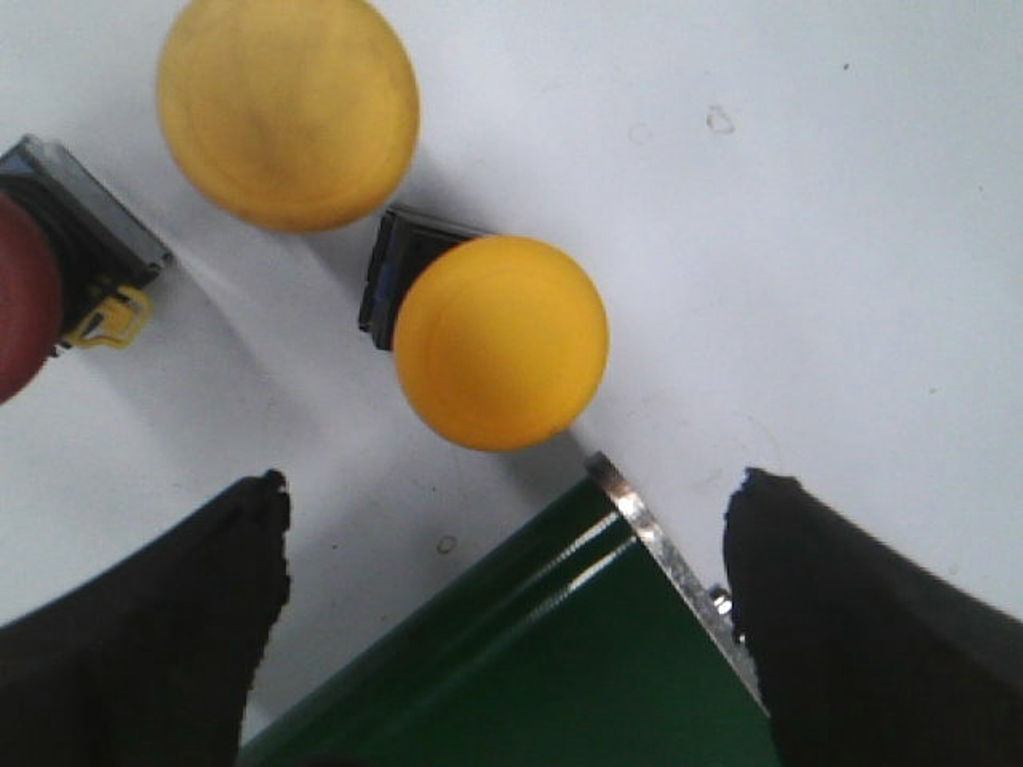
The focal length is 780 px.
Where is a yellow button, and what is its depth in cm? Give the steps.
Pixel: (502, 339)
Edge pixels: (395, 343), (608, 343)
Apparent size = 608 - 395 = 213 px
True size ≈ 3.8 cm
Depth = focal length * true size / apparent size = 780 * 3.8 / 213 = 13.9 cm
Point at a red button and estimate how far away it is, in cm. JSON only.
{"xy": [29, 275], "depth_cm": 11.3}
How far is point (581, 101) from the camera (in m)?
0.205
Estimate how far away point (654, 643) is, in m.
0.164
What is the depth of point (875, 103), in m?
0.227
